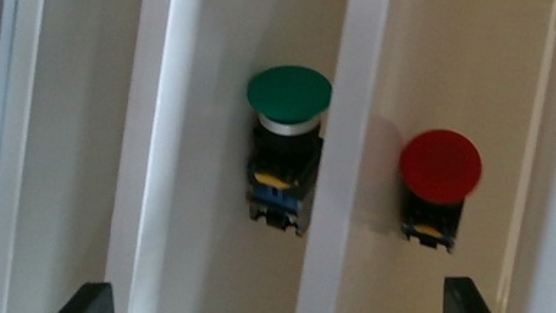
Input: Interpolating halfway from the green-capped button at (x=285, y=93) toward the red cap at (x=438, y=165), is the new point to the left or right of where you started?
Output: right
Input: In image coordinates where y increases downward, which object has the smaller y value: the red cap at (x=438, y=165) or the green-capped button at (x=285, y=93)?
Output: the green-capped button
Input: Spin the picture a full turn in its own plane. Which side of the red cap at (x=438, y=165) is the green-capped button at (x=285, y=93) on then, left or right?
Output: left
